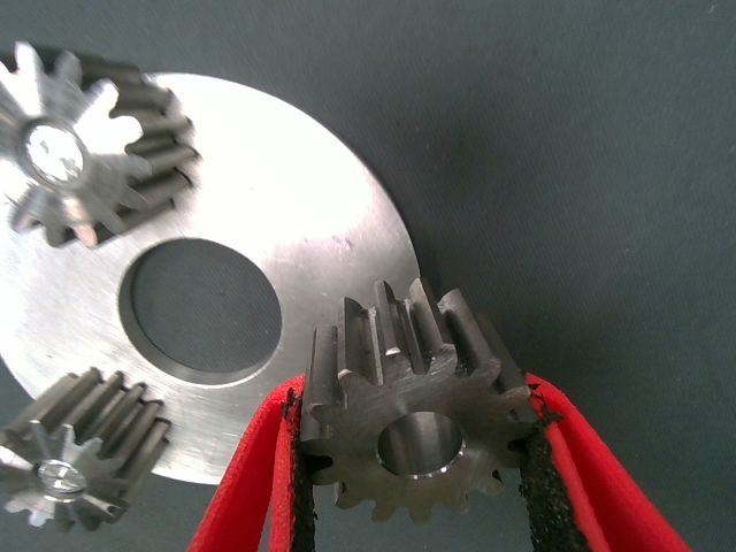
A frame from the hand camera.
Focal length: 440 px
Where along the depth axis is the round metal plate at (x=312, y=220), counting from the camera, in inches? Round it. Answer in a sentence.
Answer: Seen from the camera, the round metal plate at (x=312, y=220) lies at a depth of 5 inches.
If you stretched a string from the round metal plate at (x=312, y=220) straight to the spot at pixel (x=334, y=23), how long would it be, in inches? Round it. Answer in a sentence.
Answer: As the crow flies, the round metal plate at (x=312, y=220) to the spot at pixel (x=334, y=23) is 2 inches.
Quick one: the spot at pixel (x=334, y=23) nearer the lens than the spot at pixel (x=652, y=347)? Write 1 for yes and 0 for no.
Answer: 1
